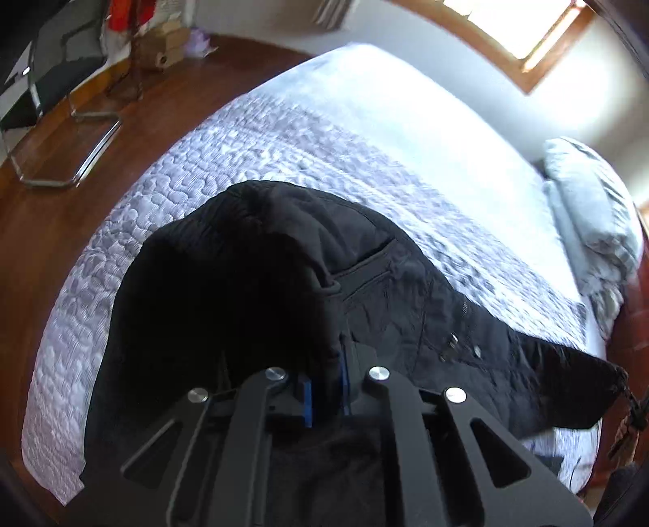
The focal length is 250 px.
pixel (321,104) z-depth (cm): 42.4
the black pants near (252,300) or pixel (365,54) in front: black pants near (252,300)
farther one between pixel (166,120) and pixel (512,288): pixel (166,120)
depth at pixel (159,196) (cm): 22.1
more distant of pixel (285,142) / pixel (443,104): pixel (443,104)
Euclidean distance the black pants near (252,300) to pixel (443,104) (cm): 104.6
